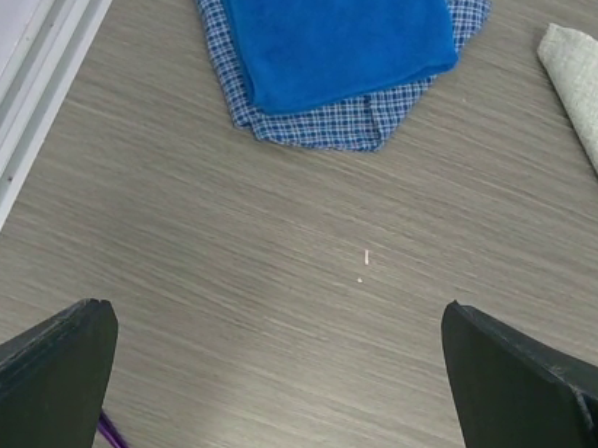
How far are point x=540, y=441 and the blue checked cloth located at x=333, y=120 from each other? around 0.343m
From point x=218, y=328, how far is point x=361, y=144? around 0.167m
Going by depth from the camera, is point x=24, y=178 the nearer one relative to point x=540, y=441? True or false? false
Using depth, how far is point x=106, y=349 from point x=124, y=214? around 0.267m
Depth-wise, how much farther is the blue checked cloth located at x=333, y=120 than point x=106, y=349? around 0.274m
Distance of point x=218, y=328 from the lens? around 0.388m
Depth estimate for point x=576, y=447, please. around 0.082m
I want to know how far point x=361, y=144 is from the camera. around 0.423m
